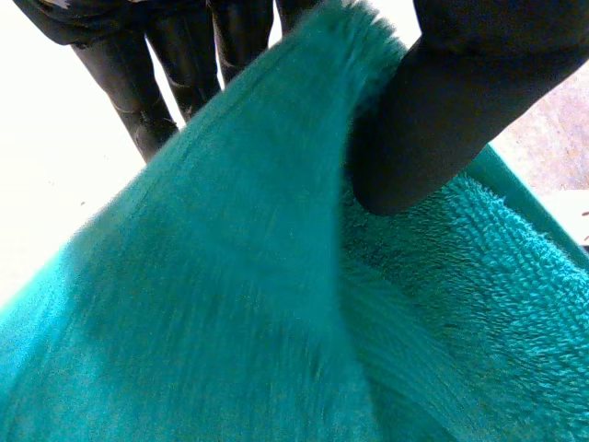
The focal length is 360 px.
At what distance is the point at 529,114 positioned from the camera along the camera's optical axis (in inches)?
43.39

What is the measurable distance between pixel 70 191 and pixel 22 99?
17.0cm

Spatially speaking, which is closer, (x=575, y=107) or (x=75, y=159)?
(x=75, y=159)

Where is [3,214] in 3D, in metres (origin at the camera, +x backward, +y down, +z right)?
(-0.571, -0.016, -0.466)

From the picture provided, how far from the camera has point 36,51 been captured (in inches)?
24.21

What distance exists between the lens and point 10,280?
0.56 m

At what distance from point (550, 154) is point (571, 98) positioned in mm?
241

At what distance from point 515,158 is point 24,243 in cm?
120.9

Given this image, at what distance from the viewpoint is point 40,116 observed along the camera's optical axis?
606 mm

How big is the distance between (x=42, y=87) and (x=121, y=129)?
0.14 metres

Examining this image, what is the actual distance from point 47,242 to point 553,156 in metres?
1.36

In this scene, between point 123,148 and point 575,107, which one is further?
point 575,107

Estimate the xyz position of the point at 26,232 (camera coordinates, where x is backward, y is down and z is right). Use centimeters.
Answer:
(-58.0, 1.4, -43.6)

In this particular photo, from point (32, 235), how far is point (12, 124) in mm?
186

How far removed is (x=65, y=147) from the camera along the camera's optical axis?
616mm

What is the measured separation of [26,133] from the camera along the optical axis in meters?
0.59

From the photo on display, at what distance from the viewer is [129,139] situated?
65.6 cm

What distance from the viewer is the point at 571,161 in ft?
3.80

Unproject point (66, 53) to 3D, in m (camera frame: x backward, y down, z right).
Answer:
(-0.632, -0.301, -0.404)

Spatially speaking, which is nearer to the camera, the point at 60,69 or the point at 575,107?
the point at 60,69

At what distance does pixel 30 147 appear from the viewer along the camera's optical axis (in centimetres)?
59.5
